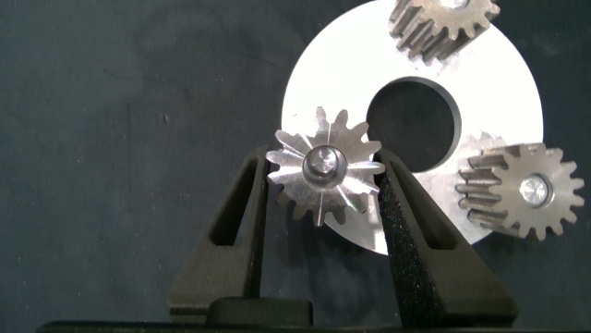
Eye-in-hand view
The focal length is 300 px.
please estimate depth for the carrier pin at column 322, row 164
Approximately 10.7 cm.
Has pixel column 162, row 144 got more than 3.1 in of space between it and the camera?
Yes
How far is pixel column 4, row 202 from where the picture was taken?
Somewhere near 15.9 cm.
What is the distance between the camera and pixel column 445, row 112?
16.6 cm.
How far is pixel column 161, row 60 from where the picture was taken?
Roughly 16.4 cm.
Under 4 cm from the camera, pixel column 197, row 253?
No
